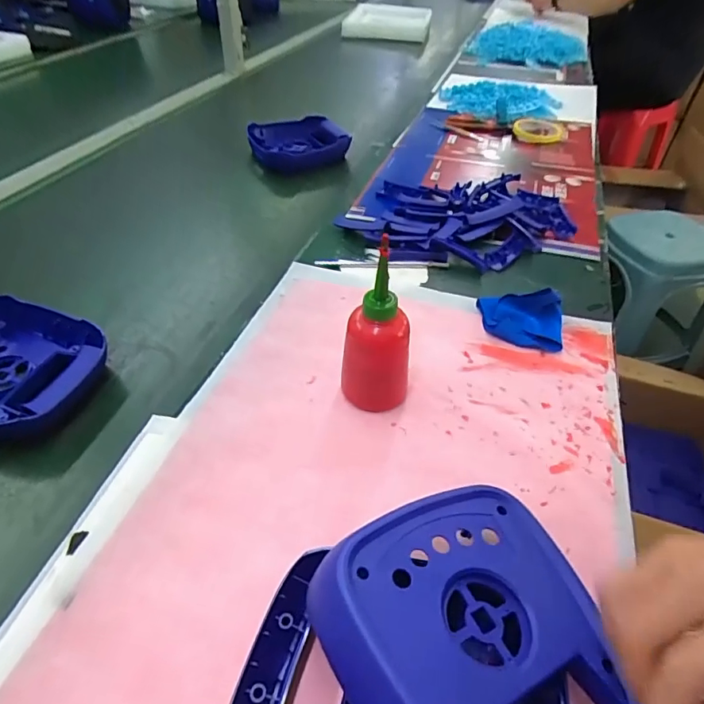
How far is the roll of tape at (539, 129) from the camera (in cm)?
102.2
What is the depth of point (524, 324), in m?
0.540
